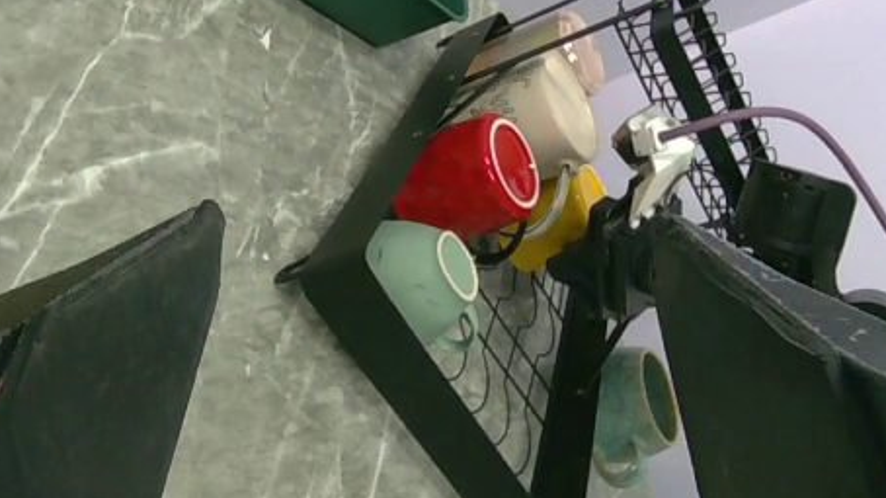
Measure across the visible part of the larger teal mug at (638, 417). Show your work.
Physical span: about 12.1 cm
Edges: (633, 482), (644, 350)
Span in pixels = sqrt((644 - 633)^2 + (482 - 350)^2) = 132 px
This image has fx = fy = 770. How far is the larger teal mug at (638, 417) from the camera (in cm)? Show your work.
Distance from the camera = focal length * physical span / span in pixels = 770 * 12.1 / 132 = 70.6 cm
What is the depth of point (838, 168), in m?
0.92
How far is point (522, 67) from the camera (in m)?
0.63
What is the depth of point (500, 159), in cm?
54.4
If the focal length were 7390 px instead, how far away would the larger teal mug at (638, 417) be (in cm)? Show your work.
Distance from the camera = focal length * physical span / span in pixels = 7390 * 12.1 / 132 = 677.4 cm
